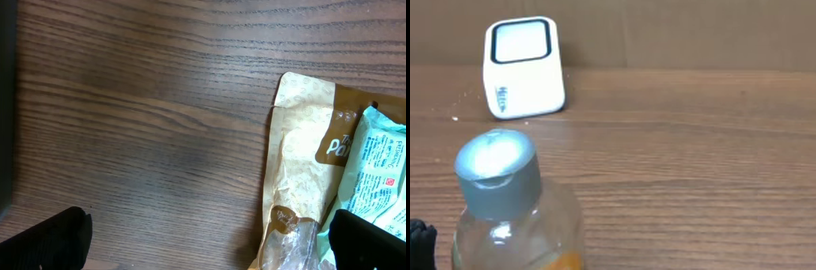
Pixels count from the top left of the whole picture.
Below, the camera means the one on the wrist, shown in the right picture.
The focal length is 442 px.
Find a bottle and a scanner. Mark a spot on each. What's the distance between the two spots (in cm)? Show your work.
Bottle: at (520, 247), depth ≈ 17.9 cm
Scanner: at (524, 64), depth ≈ 51.7 cm
Difference across the image ≈ 14.0 cm
Depth difference = 51.7 − 17.9 = 33.8 cm
Total distance = √(difference across the image² + depth difference²) = √(14.0² + 33.8²) = 36.6 cm
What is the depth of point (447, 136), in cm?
50.2
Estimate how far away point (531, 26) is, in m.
0.565
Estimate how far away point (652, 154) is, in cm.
45.1
